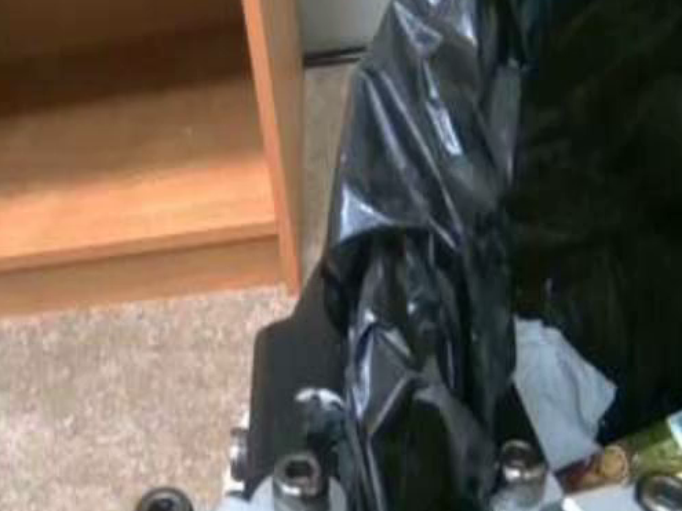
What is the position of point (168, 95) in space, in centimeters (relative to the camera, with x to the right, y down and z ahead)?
(-19.1, -13.1, 73.5)

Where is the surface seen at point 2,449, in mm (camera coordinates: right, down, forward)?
(-302, 129, 564)

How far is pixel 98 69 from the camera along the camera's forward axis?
2.560ft

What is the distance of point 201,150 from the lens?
67.1cm

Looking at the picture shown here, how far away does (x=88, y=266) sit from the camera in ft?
2.041

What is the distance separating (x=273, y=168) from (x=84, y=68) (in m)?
0.345

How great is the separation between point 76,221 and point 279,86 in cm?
22.0

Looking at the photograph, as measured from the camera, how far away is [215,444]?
54.5cm

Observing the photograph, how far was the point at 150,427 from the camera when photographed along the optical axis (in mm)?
563

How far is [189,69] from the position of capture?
76.2 cm

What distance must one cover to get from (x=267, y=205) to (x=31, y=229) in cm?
23.2

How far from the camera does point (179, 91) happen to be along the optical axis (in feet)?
2.417

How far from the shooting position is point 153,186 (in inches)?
25.40

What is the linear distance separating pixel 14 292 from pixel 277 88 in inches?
11.99

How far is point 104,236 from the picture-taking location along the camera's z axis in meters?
0.608

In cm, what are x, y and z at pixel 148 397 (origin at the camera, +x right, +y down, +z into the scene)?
(-17.3, 9.5, 58.3)
